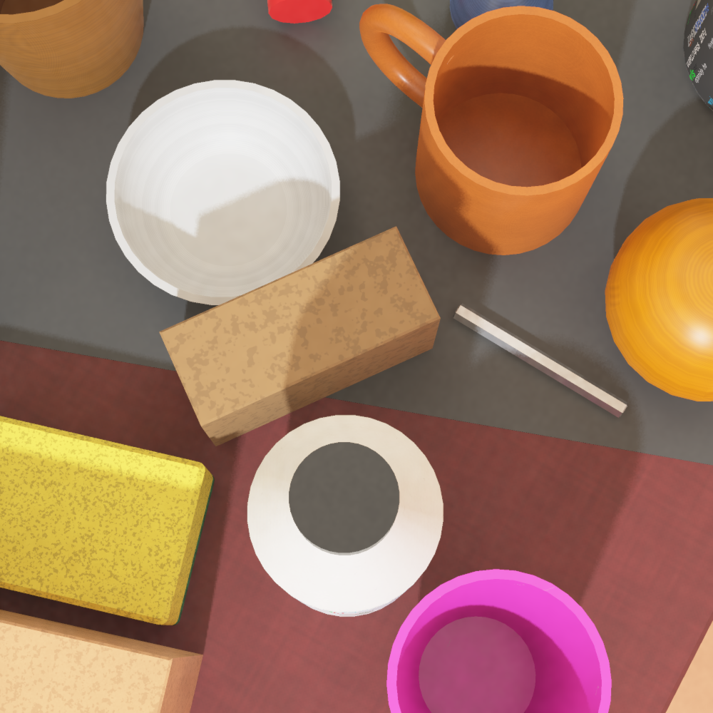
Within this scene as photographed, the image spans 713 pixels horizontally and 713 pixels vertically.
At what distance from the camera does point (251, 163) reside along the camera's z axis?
594 millimetres

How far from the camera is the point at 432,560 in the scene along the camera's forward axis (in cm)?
57.1

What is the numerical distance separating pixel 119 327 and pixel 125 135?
0.241ft

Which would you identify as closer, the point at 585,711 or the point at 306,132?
the point at 585,711

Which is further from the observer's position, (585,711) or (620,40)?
(620,40)

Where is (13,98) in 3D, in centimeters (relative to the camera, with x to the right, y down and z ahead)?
(-13.5, -10.2, 60.3)

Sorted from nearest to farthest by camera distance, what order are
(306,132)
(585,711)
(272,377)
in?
1. (585,711)
2. (272,377)
3. (306,132)

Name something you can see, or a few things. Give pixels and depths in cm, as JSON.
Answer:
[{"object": "bowl", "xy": [222, 190], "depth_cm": 59.2}]

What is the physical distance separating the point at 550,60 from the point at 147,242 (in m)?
0.165

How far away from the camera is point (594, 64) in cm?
53.1

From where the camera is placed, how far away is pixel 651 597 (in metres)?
0.568

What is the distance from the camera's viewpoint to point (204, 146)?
23.34 inches

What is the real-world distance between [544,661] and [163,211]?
0.221 metres

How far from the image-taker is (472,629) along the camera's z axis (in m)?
0.562

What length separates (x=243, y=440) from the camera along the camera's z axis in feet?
1.899

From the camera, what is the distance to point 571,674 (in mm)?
510

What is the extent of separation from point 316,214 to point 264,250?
0.026 meters

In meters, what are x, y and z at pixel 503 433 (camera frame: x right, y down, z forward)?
(0.056, 0.029, 0.579)
